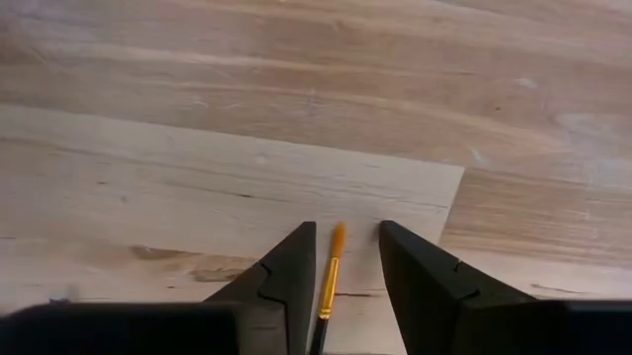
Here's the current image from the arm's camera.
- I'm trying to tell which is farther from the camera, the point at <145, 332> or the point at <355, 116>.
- That would be the point at <355, 116>.
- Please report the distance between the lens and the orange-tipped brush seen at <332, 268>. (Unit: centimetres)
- Close to 11.6 centimetres.
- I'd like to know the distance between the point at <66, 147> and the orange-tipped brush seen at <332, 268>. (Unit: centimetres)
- Best guess: 9.3 centimetres.
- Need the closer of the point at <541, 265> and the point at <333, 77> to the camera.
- The point at <333, 77>.
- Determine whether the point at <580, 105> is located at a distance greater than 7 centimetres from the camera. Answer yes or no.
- yes
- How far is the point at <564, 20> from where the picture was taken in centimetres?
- Roughly 8.7 centimetres from the viewpoint.
